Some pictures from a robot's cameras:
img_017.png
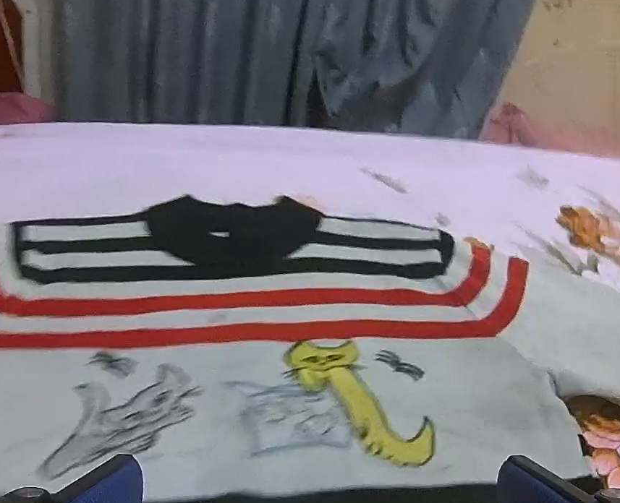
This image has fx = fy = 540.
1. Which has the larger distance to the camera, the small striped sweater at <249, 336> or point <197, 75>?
point <197, 75>
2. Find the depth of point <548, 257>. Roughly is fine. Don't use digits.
fifty-one centimetres
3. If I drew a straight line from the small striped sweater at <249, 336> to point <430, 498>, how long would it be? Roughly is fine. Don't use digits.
sixteen centimetres
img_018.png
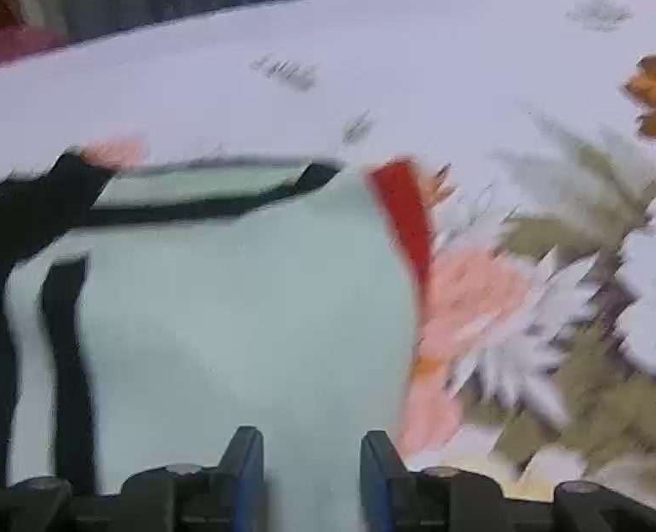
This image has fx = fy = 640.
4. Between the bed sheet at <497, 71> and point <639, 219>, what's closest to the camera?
point <639, 219>
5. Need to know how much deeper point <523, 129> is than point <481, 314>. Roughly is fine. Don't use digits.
eight centimetres
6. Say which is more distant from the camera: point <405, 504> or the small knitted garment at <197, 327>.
the small knitted garment at <197, 327>
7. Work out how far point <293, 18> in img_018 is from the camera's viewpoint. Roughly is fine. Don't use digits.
forty-six centimetres
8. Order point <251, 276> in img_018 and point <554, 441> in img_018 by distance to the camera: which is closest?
point <554, 441> in img_018
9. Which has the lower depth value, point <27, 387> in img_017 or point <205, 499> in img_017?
point <205, 499> in img_017
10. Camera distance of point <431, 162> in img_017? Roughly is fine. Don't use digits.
sixty-six centimetres
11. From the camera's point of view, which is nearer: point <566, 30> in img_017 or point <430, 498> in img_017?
point <430, 498> in img_017
